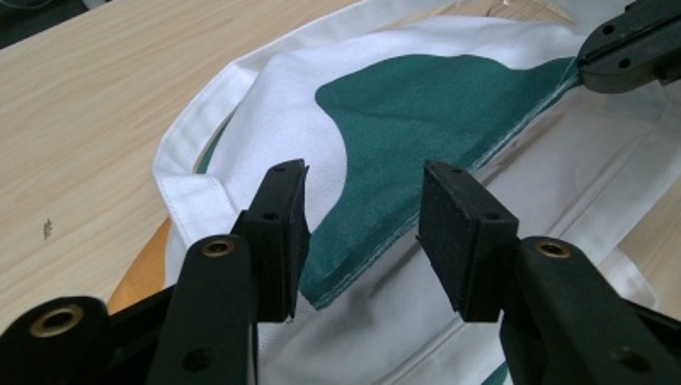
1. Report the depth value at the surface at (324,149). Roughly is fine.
163 mm
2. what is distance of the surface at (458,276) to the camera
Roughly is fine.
85 mm
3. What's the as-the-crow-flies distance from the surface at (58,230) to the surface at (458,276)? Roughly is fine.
287 mm
